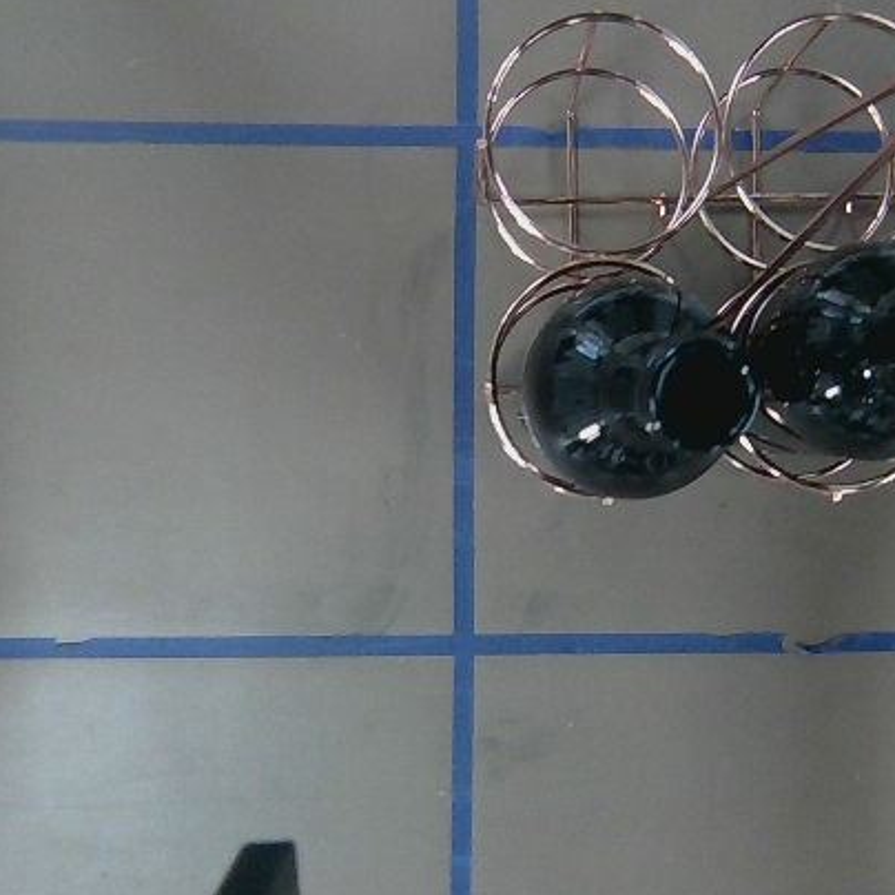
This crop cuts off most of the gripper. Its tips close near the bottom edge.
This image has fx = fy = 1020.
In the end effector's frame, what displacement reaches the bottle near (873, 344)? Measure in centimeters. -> right by 9.1; up by 8.5; forward by 15.4
